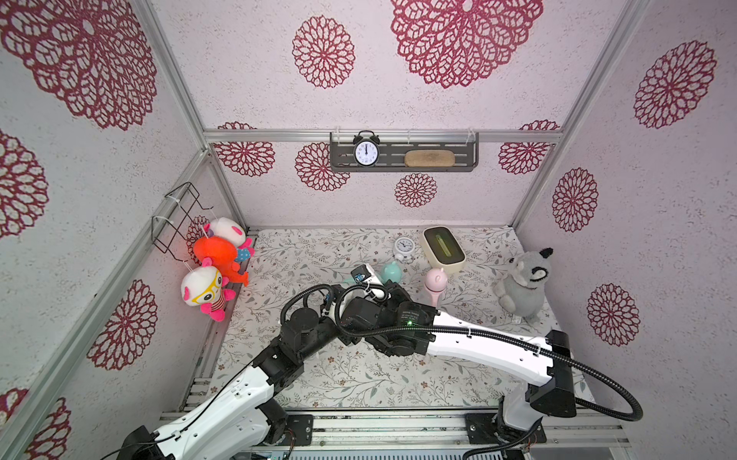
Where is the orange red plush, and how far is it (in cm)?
(220, 250), 90.9 cm
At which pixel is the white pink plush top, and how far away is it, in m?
(221, 227), 0.954 m
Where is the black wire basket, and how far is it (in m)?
(164, 231), 0.745 m
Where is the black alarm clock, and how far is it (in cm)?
(366, 152), 91.4 cm
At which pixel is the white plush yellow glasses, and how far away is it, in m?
(204, 286), 0.817 m
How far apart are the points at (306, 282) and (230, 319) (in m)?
0.281
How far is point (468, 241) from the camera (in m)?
1.198
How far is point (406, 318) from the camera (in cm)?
47.7
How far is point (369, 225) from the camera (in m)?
1.271
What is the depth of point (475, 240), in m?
1.199
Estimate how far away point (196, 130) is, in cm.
90.9
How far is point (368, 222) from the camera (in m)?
1.269
